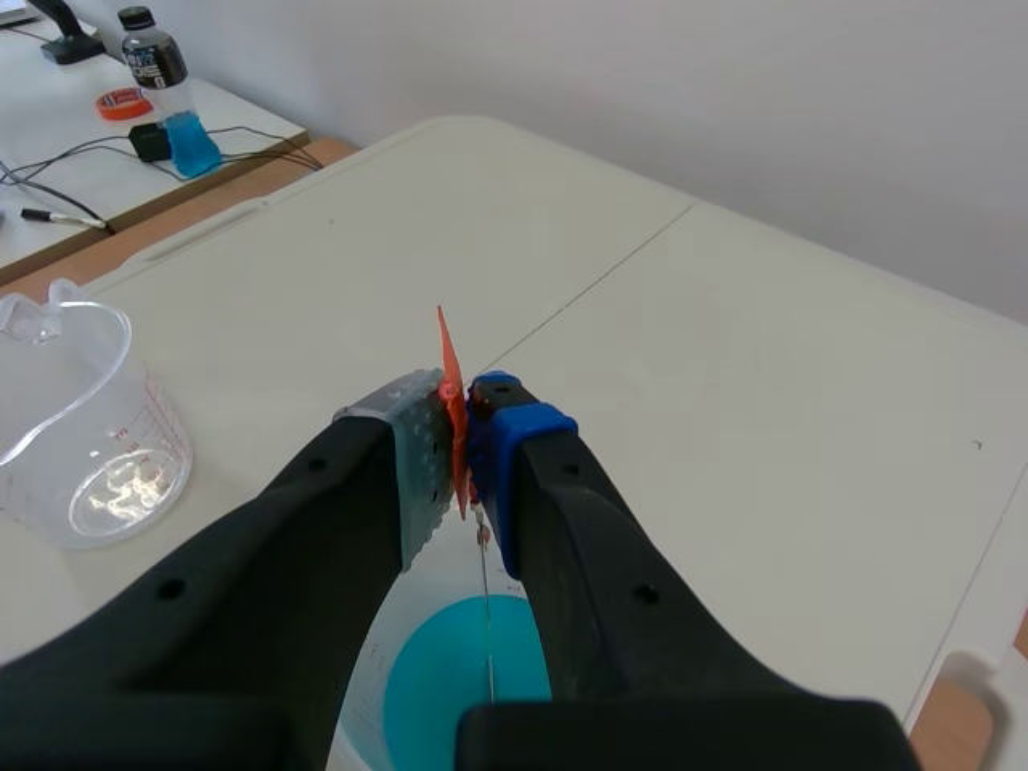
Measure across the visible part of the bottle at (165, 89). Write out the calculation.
True size ~ 6.0 cm
Endpoints: (148, 98), (186, 80)
Apparent size = sqrt((186 - 148)**2 + (98 - 80)**2) = 42 px
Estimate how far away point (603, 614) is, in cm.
6.3
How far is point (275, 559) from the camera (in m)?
0.07
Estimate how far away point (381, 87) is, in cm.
88.1
